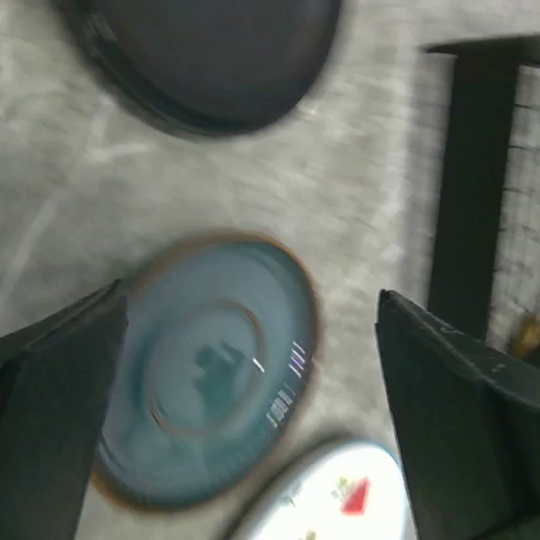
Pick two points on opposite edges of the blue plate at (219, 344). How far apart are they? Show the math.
Real size: about 13.7 cm
Opposite edges: (185, 504), (241, 234)
Size in the image = sqrt((241 - 185)^2 + (504 - 234)^2) = 276 px
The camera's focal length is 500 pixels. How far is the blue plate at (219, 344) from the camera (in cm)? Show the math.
Distance = focal length * real size / size in the image = 500 * 13.7 / 276 = 24.8 cm
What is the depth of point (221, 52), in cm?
21.5
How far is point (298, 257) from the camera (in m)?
0.281
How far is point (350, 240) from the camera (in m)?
0.312
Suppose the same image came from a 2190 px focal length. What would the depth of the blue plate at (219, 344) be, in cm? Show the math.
Distance = focal length * real size / size in the image = 2190 * 13.7 / 276 = 108.7 cm
